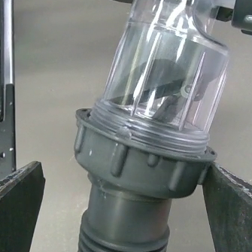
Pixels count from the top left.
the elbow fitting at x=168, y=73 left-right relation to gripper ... Right
